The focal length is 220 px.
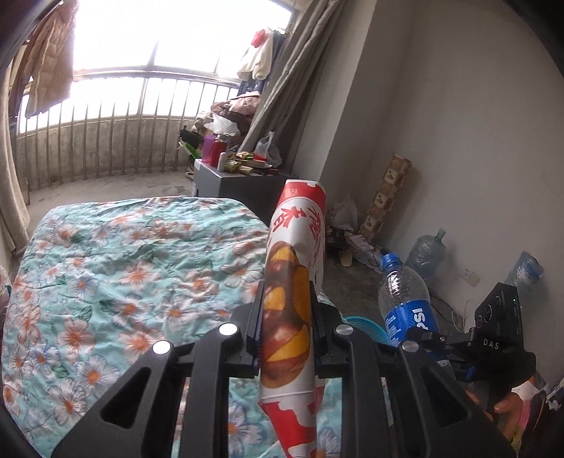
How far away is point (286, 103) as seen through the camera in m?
1.33

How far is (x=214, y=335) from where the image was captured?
7.2 centimetres

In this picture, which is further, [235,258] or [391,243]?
[391,243]

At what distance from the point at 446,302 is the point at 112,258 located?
2018 millimetres

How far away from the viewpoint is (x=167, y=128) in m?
1.82

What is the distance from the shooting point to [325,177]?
1462 mm

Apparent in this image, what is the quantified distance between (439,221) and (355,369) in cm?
176.0

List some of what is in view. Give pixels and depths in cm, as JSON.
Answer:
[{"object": "grey cabinet", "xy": [243, 183], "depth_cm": 117.2}, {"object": "cardboard strip", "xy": [388, 194], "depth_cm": 143.4}, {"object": "floral turquoise quilt", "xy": [123, 275], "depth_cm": 28.9}, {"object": "flattened red-and-white paper snack bag", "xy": [294, 282], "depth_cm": 9.3}]

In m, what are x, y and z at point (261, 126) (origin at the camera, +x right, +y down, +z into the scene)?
(-0.141, -0.771, 1.364)

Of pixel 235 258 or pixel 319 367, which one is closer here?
pixel 319 367

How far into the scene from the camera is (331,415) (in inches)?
8.18

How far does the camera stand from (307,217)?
11.9cm

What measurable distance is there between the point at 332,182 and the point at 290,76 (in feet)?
2.75

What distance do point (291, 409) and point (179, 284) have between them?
1.025 ft

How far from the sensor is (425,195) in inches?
54.75

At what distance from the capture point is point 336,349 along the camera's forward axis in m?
0.07

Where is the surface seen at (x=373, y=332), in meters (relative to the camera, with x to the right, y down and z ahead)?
(0.362, 0.374, 0.738)

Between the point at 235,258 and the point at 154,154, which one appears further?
the point at 154,154
